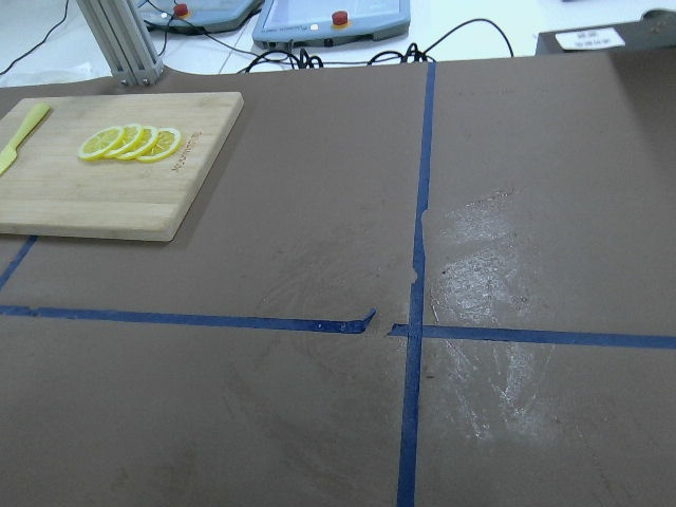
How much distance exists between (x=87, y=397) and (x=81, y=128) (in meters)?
0.370

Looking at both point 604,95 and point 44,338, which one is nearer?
point 44,338

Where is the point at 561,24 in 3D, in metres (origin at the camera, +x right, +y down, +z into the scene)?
(0.388, -0.397, 0.852)

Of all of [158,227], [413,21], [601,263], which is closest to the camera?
[601,263]

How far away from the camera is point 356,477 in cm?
30.9

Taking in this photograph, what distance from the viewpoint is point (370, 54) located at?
86.9cm

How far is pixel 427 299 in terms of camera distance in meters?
0.391

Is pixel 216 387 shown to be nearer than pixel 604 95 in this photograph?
Yes

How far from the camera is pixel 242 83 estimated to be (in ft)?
2.146

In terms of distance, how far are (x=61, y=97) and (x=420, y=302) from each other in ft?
1.882

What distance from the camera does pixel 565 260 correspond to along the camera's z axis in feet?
1.308

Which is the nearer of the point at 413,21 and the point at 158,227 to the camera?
the point at 158,227

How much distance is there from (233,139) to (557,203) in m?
0.357

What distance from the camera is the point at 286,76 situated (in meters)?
0.653

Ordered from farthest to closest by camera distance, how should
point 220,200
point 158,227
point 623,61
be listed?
point 623,61, point 220,200, point 158,227

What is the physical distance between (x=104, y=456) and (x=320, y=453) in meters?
0.153

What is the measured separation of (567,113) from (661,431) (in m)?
0.344

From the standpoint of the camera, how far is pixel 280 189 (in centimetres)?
50.3

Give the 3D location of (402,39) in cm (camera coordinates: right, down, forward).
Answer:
(11.6, -38.6, 88.8)

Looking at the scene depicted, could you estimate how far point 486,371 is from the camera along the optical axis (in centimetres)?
34.4

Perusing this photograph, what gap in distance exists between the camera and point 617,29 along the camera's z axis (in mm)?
694

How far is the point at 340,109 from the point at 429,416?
38.6 cm

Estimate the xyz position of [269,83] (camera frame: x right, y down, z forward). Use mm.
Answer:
(-92, -222, 646)
